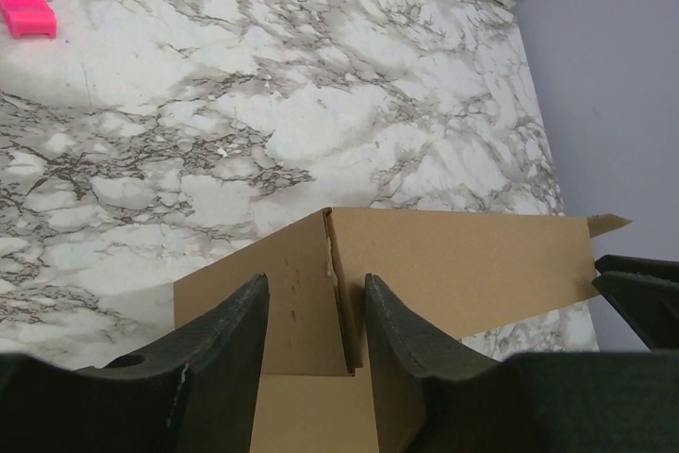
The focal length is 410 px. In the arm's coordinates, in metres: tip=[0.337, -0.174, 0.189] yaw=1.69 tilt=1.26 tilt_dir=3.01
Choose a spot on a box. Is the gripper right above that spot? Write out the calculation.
Box: at (482, 269)
Where the gripper would land: (314, 282)
Error right in the image ≈ 0.094 m
Error up in the image ≈ 0.016 m
Image right, in the arm's axes = (cos(yaw), sin(yaw)) = (cos(1.69), sin(1.69)) = (-0.119, 0.993)
Image up, in the arm's axes = (-sin(yaw), cos(yaw)) = (-0.993, -0.119)
Move = error right · image right + error up · image up = 0.094 · (-0.119, 0.993) + 0.016 · (-0.993, -0.119) = (-0.027, 0.091) m
New position = tip + move = (0.337, -0.174) + (-0.027, 0.091) = (0.310, -0.083) m
Length of the move = √((-0.027)² + 0.091²) = 0.095 m
Lined up (within 0.02 m)? 0.095 ≥ 0.02, so no
